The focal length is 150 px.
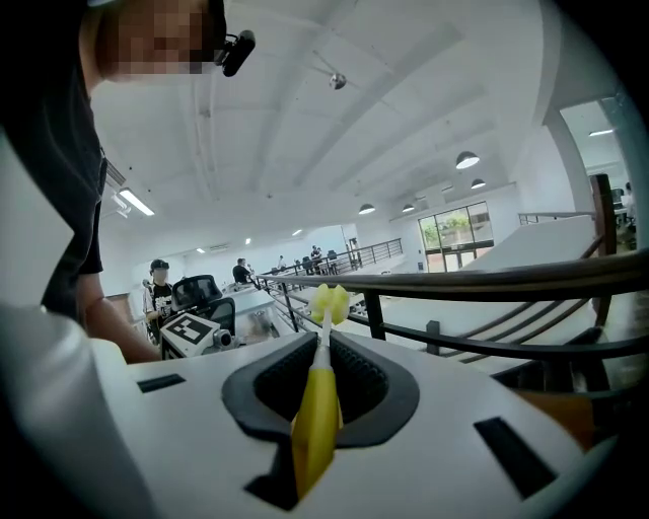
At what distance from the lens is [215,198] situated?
3669 mm

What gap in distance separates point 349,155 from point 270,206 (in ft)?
9.364

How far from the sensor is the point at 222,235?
4280mm

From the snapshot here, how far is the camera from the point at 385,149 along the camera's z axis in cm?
349.4

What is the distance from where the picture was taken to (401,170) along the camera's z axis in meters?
4.480

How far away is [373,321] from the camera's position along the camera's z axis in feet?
2.118

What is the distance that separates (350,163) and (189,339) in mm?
4991

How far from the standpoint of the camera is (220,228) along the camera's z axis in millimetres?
4203

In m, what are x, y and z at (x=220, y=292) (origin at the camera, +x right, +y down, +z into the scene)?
(-0.745, 0.259, 0.991)

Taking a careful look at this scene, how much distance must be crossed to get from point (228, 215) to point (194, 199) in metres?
1.131

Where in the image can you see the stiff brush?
(316, 426)

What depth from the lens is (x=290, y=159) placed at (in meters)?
3.472

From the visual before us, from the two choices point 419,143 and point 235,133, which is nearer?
point 235,133

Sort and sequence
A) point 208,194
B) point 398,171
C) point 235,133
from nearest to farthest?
point 235,133
point 208,194
point 398,171

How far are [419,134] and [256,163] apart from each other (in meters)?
4.181

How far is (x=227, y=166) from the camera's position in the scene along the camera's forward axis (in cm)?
294.9

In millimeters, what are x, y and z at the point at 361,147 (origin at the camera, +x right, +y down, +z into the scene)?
(1034, -2875, 3428)

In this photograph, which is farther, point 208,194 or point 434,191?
point 434,191
